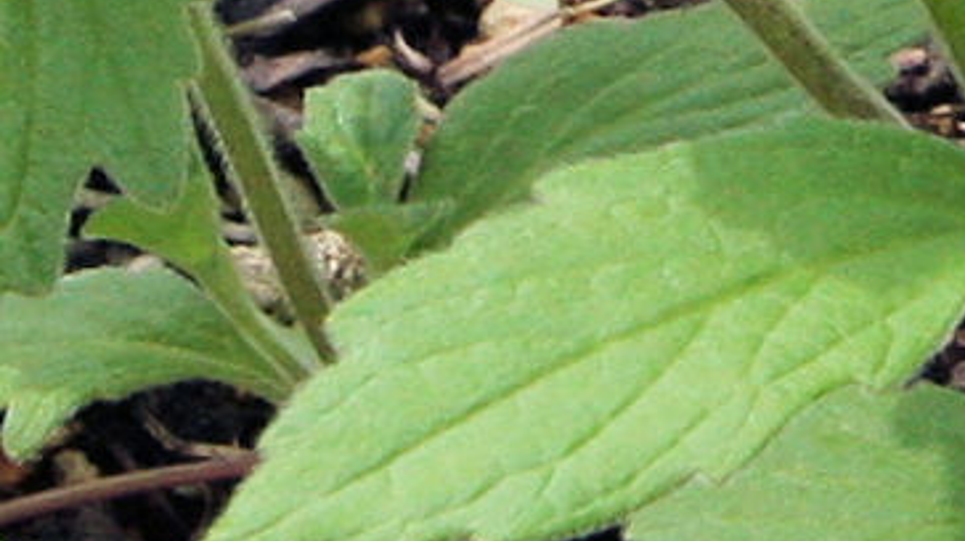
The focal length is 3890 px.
required jaw opening for the plant stem seen at (258, 179) ... 0.4 centimetres
est. distance the plant stem seen at (258, 179) to the green leaf seen at (616, 343) ... 9.9 centimetres
farthest of the plant stem seen at (258, 179) and the green leaf seen at (616, 343) ... the plant stem
